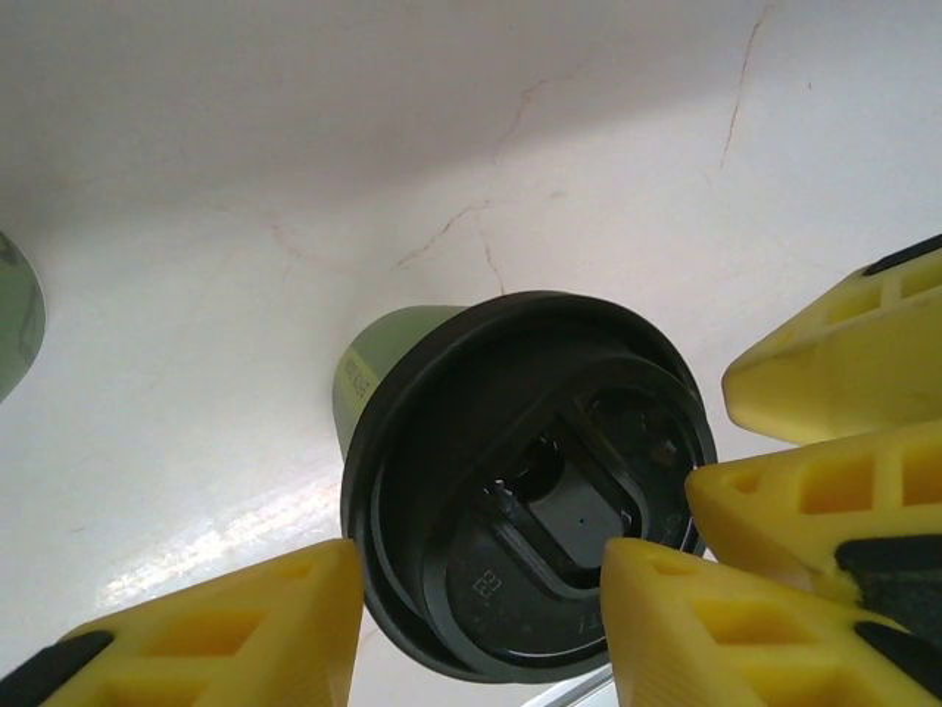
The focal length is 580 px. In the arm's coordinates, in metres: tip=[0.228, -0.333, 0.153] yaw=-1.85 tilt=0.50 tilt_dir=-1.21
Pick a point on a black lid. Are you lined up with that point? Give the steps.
Black lid: pixel (537, 430)
Spot straight below the gripper: (460, 543)
Error right in the picture ≈ 0.014 m
Error up in the picture ≈ 0.019 m
Picture right, in the arm's axes = (cos(yaw), sin(yaw)) = (cos(-1.85), sin(-1.85)) = (-0.276, -0.961)
Picture up, in the arm's axes = (-sin(yaw), cos(yaw)) = (0.961, -0.276)
Move = error right × picture right + error up × picture up = 0.014 × (-0.276, -0.961) + 0.019 × (0.961, -0.276) = (0.014, -0.019) m
New position = tip + move = (0.228, -0.333) + (0.014, -0.019) = (0.242, -0.352) m
Distance to move = √(0.014² + (-0.019)²) = 0.024 m
Lined up (within 0.02 m)? 0.024 ≥ 0.02, so no
